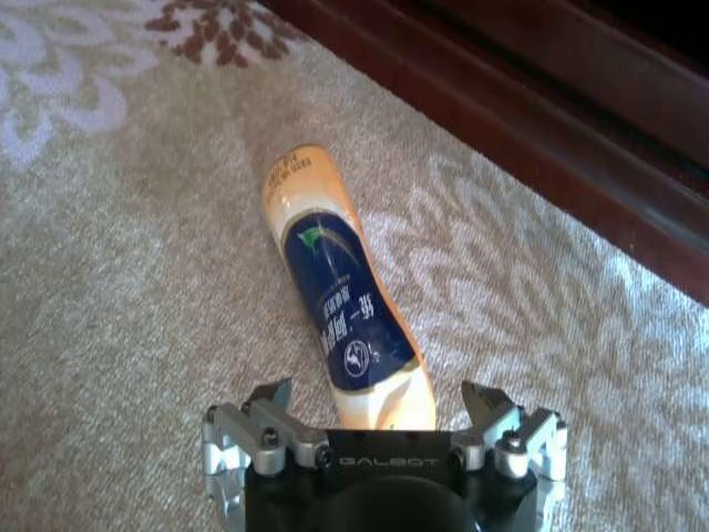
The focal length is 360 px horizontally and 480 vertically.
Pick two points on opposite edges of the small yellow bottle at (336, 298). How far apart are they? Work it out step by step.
Real span: about 5.1 cm
Opposite edges: (308, 309), (381, 282)
Span in the image = sqrt((381 - 308)^2 + (309 - 282)^2) = 78 px
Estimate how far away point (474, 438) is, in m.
0.132
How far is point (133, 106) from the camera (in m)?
0.349
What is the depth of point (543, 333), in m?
0.302
